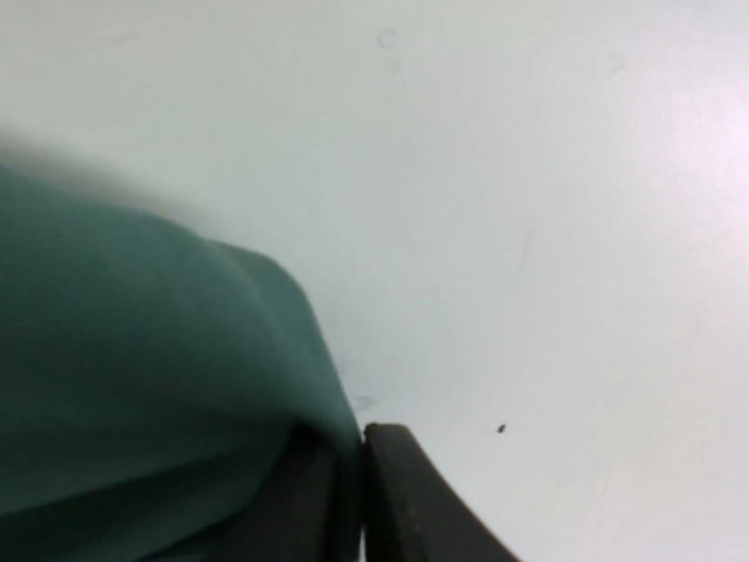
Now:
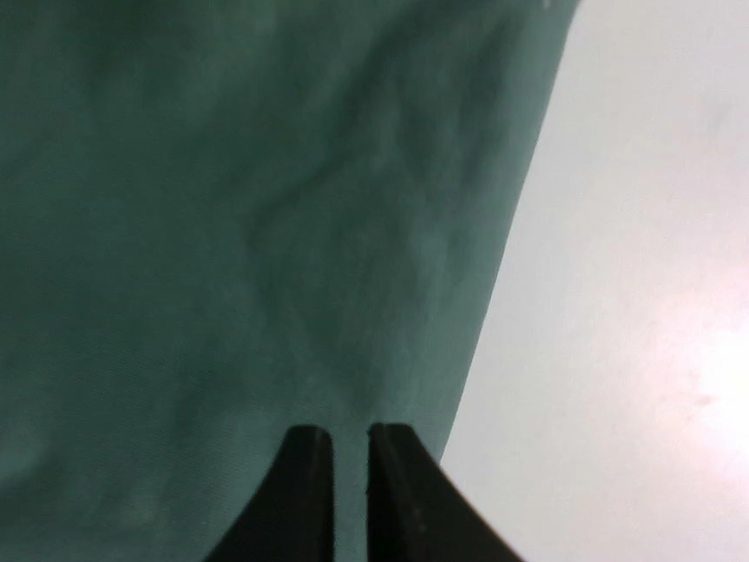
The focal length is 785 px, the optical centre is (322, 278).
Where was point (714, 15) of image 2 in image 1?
out of view
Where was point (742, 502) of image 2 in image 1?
hidden
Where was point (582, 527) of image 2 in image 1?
out of view
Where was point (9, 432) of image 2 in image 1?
out of view
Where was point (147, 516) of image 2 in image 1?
out of view
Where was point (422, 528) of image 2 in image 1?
on the gripper
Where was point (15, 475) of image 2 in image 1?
out of view
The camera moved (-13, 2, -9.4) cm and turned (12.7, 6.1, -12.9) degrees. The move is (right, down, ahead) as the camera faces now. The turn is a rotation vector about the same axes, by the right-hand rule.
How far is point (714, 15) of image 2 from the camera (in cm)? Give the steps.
Match in image 1: out of view, so can't triangulate
Depth ≈ 22.4 cm
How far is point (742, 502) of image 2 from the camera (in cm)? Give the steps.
Match in image 1: hidden, so can't triangulate
Depth ≈ 22.9 cm
